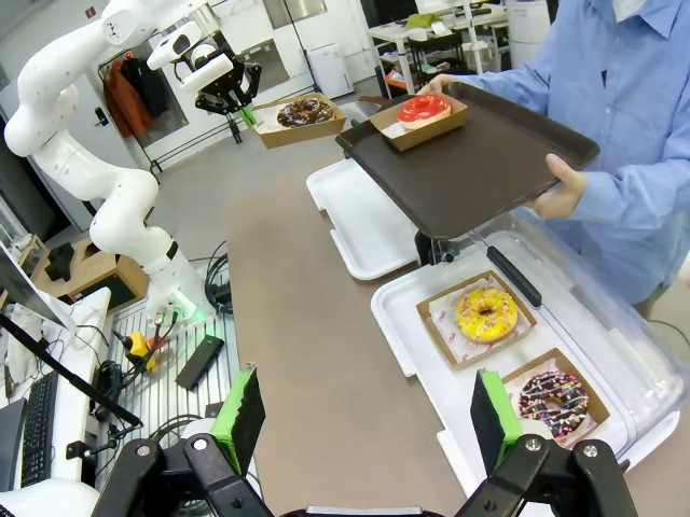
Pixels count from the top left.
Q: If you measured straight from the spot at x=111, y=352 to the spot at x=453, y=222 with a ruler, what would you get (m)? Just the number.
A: 1.078
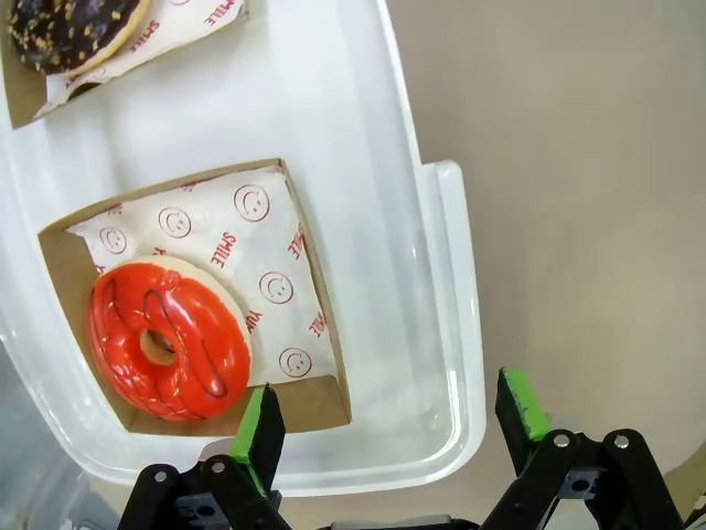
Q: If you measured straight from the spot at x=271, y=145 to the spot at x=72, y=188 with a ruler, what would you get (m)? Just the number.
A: 0.123
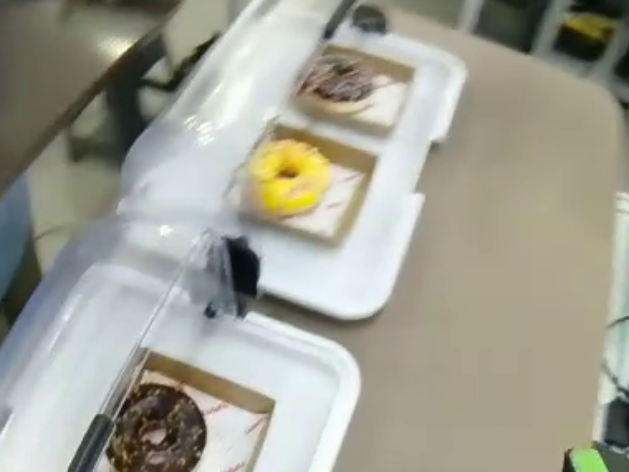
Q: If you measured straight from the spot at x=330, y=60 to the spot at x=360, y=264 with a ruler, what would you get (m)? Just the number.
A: 0.301
